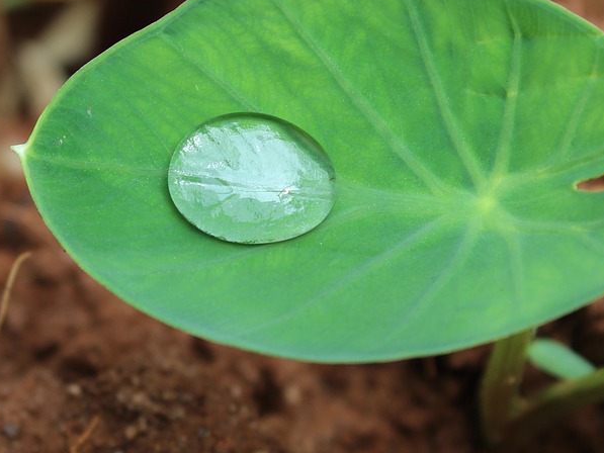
Input: How wide must the gripper open to fit around the water droplet on leaf seen at [251, 179]? A rough figure will do. Reply in plain English.
Output: A grasp on the water droplet on leaf seen at [251, 179] requires a jaw opening of about 0.02 m.
Input: Can you measure the water droplet on leaf seen at [251, 179] to the green leaf seen at [398, 146]? A rough figure will do. Reply in plain English.
Output: The water droplet on leaf seen at [251, 179] and the green leaf seen at [398, 146] are 0.02 m apart.
